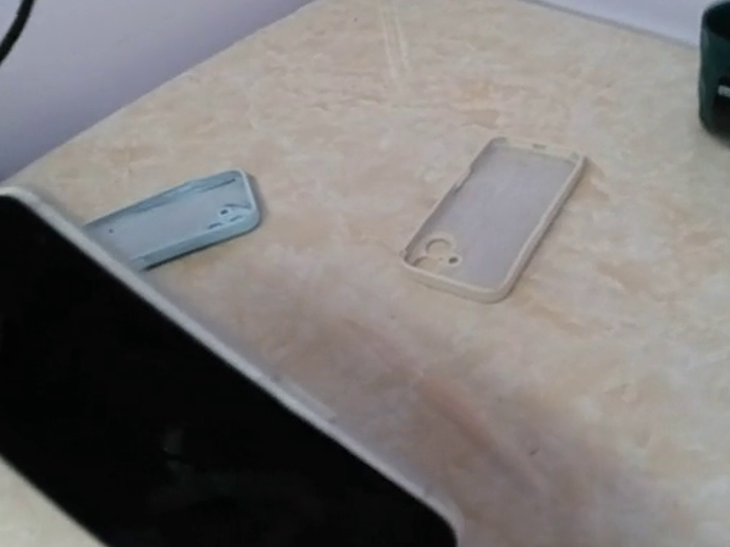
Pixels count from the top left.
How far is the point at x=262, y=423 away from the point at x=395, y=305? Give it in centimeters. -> 28.6 centimeters
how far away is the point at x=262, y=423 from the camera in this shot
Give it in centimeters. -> 16.5 centimeters
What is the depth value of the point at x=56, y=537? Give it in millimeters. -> 372 millimeters
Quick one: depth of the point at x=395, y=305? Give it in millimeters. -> 447 millimeters
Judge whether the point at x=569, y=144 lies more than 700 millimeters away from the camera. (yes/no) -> no
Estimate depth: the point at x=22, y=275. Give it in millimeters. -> 174 millimeters
